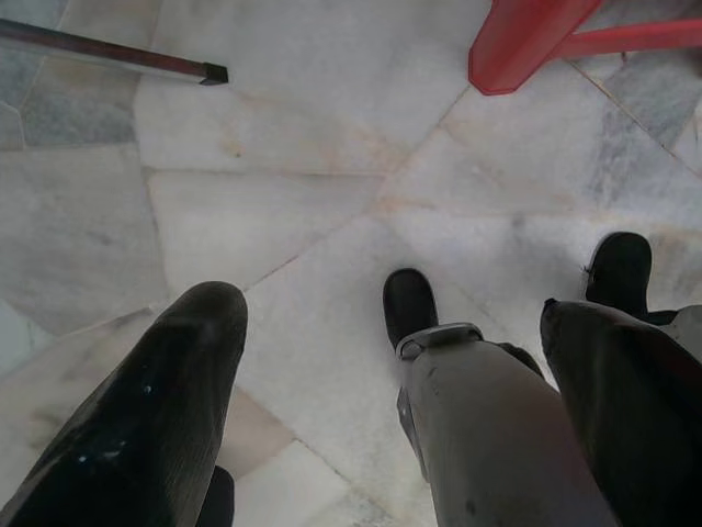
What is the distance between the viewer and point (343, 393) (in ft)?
2.091

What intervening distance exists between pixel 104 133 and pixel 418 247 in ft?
1.550

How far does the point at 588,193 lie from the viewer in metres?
0.597

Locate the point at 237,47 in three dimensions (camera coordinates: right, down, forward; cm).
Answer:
(-15.9, -29.1, 60.5)

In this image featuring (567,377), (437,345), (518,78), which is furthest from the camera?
(518,78)

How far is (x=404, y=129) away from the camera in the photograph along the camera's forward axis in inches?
23.74

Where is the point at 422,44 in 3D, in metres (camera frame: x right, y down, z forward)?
(0.092, -0.289, 0.591)

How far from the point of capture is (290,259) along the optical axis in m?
0.628

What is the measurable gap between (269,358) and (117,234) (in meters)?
0.284

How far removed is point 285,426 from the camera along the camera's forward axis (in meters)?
0.648

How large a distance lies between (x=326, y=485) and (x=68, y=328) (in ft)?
1.476

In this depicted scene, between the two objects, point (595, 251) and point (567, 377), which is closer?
point (567, 377)

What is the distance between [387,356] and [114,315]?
15.98 inches

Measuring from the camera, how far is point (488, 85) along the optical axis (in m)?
0.564

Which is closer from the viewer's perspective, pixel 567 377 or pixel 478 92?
pixel 567 377

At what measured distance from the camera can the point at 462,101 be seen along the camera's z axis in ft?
1.952

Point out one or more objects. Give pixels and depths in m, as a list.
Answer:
- marble floor (330, 187): 0.616 m

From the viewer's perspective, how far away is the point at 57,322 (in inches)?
26.01
